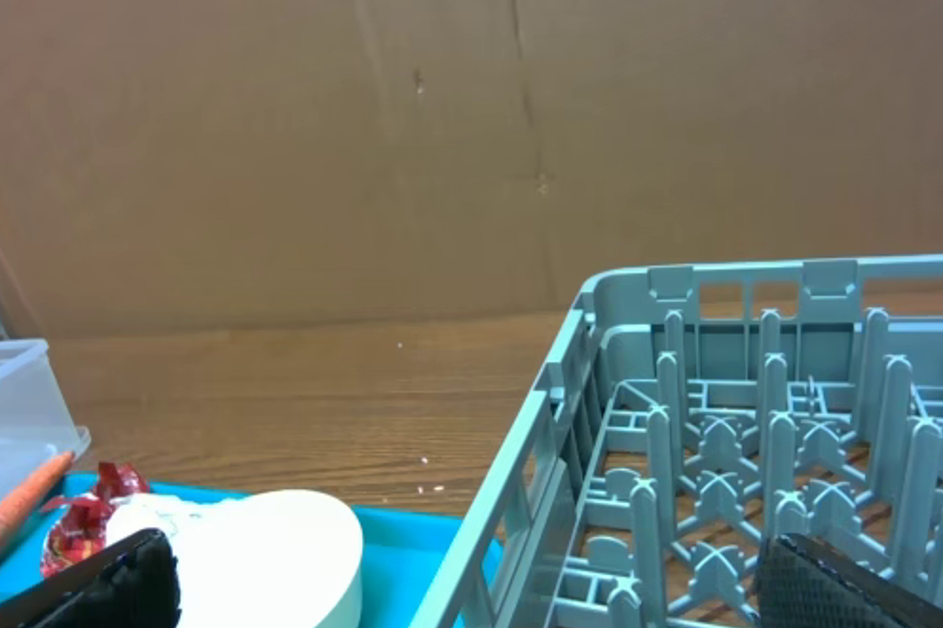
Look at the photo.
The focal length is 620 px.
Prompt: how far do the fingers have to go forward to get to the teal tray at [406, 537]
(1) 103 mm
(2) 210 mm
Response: (2)

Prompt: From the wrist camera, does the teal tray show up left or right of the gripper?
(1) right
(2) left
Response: (2)

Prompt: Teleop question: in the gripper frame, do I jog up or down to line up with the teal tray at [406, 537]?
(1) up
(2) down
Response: (2)

